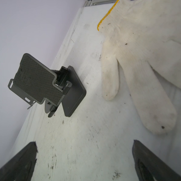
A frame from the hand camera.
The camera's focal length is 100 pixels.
Tell me the distance from the viewpoint to pixel (x=80, y=157). Reply in plain English. Answer: The distance from the camera to pixel (x=80, y=157) is 6.5in.
Tell me the distance from the viewpoint to pixel (x=79, y=163). Reply in plain English. Answer: The distance from the camera to pixel (x=79, y=163) is 6.4in.
Tell me the distance from the viewpoint to the square-based stand at (x=49, y=87). Reply in plain English. Answer: The distance from the camera to the square-based stand at (x=49, y=87) is 7.2in.
Tell me the distance from the viewpoint to the white work glove at (x=160, y=62). Reply in plain English. Answer: The distance from the camera to the white work glove at (x=160, y=62) is 4.5in.
Tell me the distance from the viewpoint to pixel (x=75, y=104). Reply in plain English. Answer: The distance from the camera to pixel (x=75, y=104) is 8.0in.
Tell me the distance from the viewpoint to pixel (x=150, y=135). Reply in plain English. Answer: The distance from the camera to pixel (x=150, y=135) is 4.2in.
Tell me which of pixel (x=9, y=35) and pixel (x=155, y=70) sits nearer to the lens. Reply in plain English. Answer: When pixel (x=9, y=35) and pixel (x=155, y=70) are compared by distance to the camera, the closer is pixel (x=155, y=70).
